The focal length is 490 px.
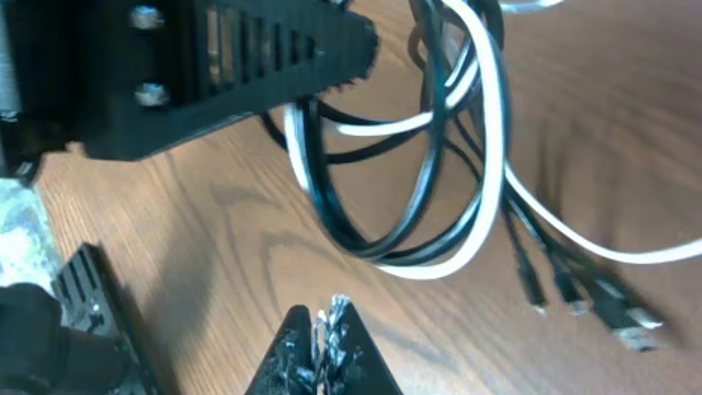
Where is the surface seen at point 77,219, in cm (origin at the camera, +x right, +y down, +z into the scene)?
(-39.2, 3.2, 66.9)

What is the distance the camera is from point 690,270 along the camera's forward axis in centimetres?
29.7

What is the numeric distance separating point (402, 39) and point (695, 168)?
0.275 metres

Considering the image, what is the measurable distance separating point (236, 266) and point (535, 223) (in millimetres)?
274

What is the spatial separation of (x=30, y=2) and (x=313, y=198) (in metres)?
0.088

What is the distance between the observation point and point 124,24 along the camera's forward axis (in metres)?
0.121

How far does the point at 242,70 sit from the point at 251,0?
19 millimetres

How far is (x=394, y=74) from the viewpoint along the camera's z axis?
47.6cm

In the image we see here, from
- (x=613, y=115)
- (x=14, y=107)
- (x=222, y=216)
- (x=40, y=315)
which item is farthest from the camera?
(x=222, y=216)

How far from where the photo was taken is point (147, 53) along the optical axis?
126 millimetres

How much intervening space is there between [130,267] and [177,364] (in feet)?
0.518

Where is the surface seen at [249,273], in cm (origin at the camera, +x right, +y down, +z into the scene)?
(-9.7, 7.2, 46.4)

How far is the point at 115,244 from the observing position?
597mm

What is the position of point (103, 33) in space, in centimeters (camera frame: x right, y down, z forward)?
(-6.5, -4.3, 12.1)

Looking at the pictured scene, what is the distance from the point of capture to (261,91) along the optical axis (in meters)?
0.136

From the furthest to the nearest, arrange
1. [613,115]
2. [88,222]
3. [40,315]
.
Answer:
[88,222], [40,315], [613,115]

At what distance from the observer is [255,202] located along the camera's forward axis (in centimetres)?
49.9

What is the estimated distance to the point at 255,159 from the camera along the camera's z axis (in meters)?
0.528

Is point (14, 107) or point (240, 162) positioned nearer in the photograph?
point (14, 107)

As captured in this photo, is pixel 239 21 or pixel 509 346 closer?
pixel 239 21

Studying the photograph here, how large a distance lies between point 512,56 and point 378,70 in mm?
131

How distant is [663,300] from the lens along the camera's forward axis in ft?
0.975

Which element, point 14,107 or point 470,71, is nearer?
point 14,107
